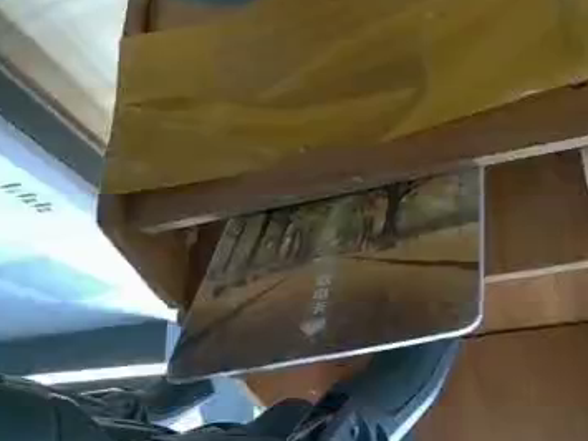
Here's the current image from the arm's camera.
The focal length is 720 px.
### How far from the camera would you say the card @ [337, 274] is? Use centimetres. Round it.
about 13 cm

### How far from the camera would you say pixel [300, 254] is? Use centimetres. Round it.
about 14 cm

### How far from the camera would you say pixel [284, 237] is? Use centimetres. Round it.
about 14 cm

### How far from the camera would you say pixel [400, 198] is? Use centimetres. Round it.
about 14 cm

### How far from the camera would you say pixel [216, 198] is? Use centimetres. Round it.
about 15 cm

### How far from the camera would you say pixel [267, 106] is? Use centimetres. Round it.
about 15 cm

